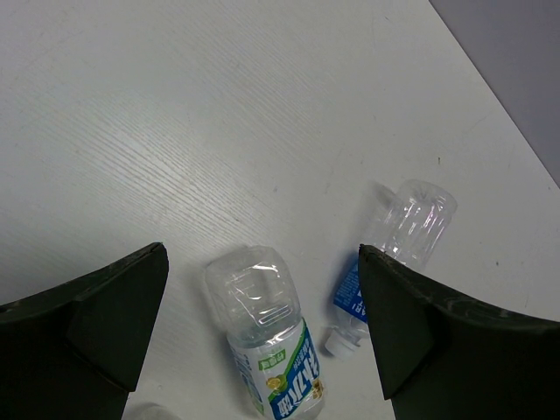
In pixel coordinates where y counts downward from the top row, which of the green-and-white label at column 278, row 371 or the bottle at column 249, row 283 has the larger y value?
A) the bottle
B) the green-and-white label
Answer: B) the green-and-white label
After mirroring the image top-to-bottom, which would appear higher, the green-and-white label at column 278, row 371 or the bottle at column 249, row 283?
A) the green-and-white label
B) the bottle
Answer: A) the green-and-white label
